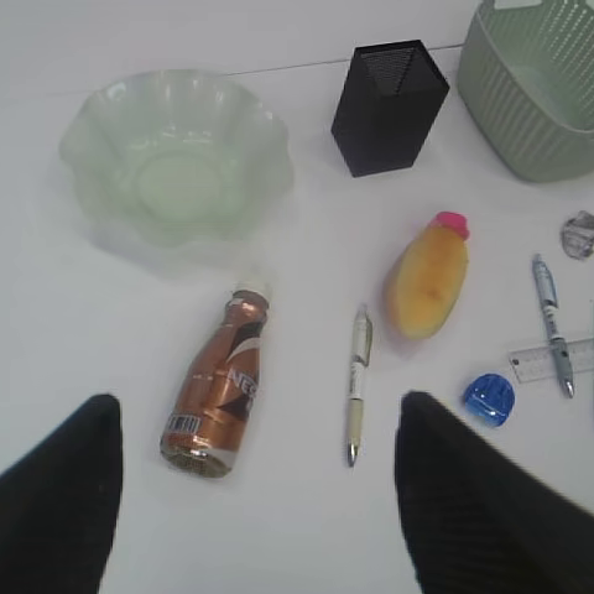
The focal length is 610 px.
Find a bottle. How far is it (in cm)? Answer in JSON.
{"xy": [204, 430], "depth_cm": 43.7}
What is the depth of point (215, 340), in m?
0.487
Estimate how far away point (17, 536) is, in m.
0.073
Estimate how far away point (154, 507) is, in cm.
46.2
